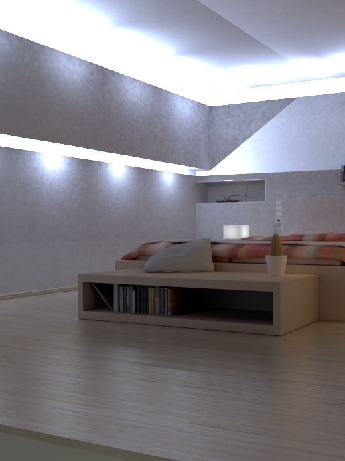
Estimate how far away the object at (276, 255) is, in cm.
378.6
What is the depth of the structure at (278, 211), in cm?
730.3
